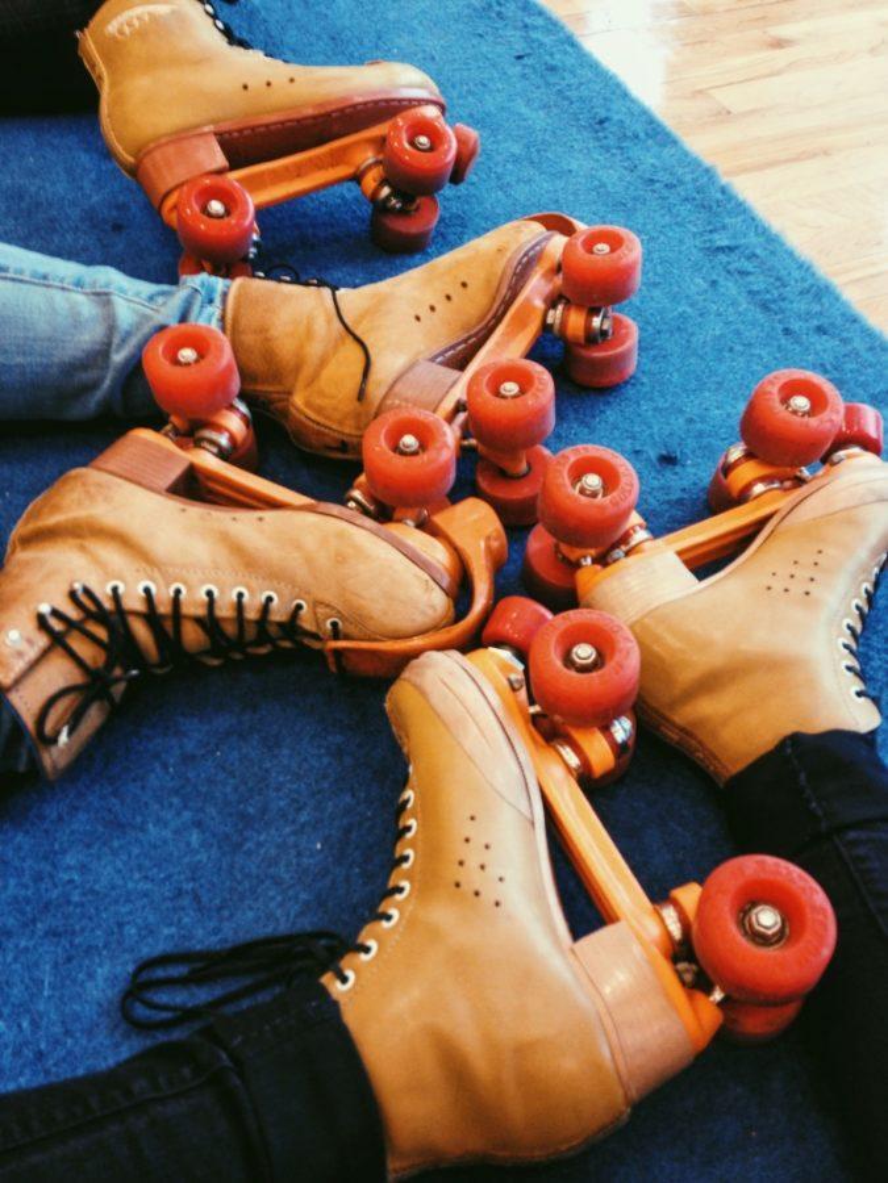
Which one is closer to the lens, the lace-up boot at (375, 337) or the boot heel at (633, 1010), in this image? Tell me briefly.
Pretty sure it's the boot heel.
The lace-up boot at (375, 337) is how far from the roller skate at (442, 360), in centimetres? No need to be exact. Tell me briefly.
Estimated: 4 cm.
